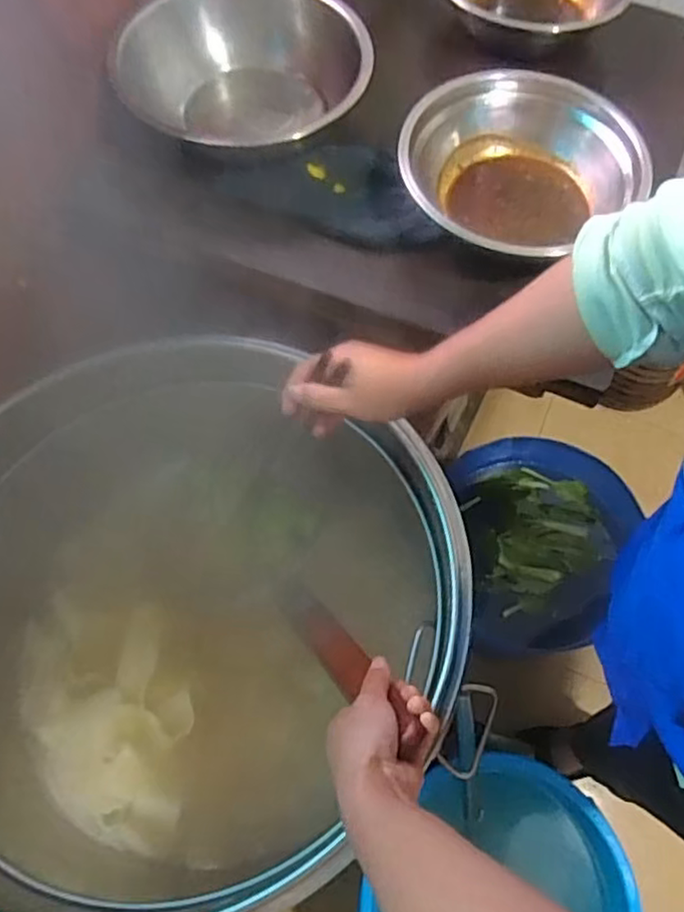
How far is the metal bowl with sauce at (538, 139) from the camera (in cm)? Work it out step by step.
Opposite edges: (396, 161), (652, 163)
Real size: about 26.5 cm
Apparent size = sqrt((652 - 396)^2 + (163 - 161)^2) = 256 px
Focal length: about 660 px
Depth = focal length * real size / apparent size = 660 * 26.5 / 256 = 68.3 cm
